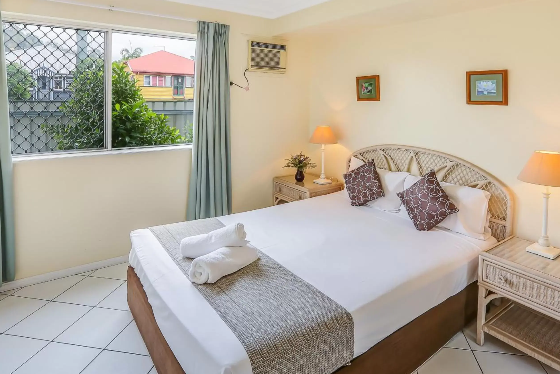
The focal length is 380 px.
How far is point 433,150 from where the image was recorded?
322 centimetres

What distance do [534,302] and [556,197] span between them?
2.67 ft

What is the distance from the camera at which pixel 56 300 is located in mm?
2993

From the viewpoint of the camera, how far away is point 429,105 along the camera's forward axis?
10.6ft

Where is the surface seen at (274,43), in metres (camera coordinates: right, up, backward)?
(-0.05, 1.56, -4.17)

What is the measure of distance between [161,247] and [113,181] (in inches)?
51.6

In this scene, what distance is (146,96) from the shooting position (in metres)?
3.68

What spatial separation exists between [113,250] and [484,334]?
317 centimetres

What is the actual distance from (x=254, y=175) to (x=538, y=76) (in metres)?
2.81

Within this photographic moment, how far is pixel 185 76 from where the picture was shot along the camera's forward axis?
3.83 meters

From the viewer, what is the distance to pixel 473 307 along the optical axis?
8.46 ft

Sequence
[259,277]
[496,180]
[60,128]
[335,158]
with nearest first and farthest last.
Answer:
1. [259,277]
2. [496,180]
3. [60,128]
4. [335,158]

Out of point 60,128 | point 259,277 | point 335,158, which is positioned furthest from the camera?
point 335,158

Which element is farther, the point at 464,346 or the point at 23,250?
the point at 23,250

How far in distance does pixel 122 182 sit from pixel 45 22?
4.56 ft

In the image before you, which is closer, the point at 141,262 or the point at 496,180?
the point at 141,262

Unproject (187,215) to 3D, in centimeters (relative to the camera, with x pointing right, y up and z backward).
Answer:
(-94, -30, -393)

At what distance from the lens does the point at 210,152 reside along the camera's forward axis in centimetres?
384

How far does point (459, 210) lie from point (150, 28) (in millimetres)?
3039

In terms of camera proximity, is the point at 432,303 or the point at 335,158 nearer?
the point at 432,303

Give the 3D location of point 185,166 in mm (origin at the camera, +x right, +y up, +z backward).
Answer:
(-948, 210, -3887)

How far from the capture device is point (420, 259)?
7.61ft

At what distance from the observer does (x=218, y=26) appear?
3.72 m
